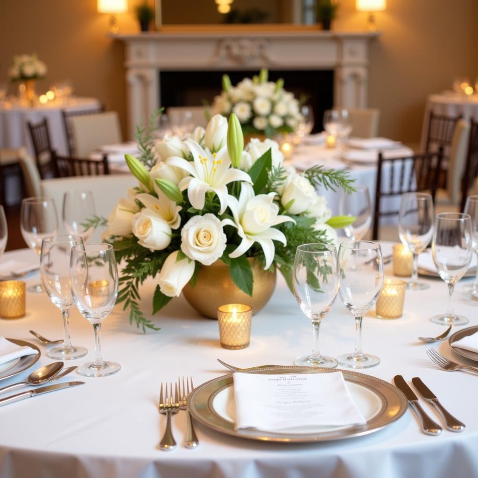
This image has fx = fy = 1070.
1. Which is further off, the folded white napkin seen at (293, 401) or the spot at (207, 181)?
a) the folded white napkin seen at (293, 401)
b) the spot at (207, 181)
b) the spot at (207, 181)
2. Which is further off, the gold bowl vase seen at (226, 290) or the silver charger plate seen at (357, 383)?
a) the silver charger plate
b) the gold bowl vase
b) the gold bowl vase
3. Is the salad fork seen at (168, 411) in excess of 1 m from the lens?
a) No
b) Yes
b) Yes
